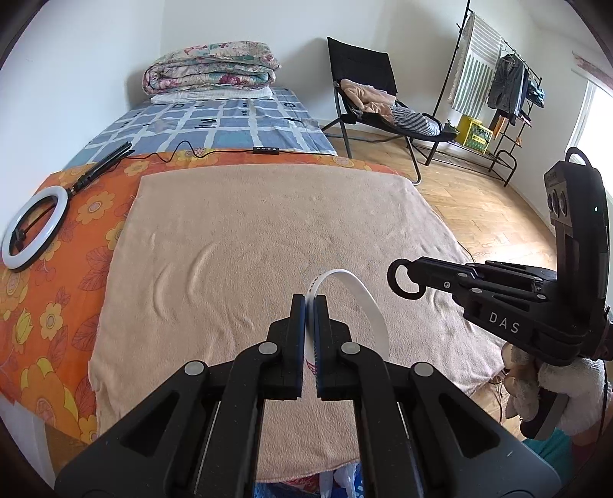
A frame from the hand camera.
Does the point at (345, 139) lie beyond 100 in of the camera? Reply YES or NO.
NO
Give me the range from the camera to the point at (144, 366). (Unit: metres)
0.188 m
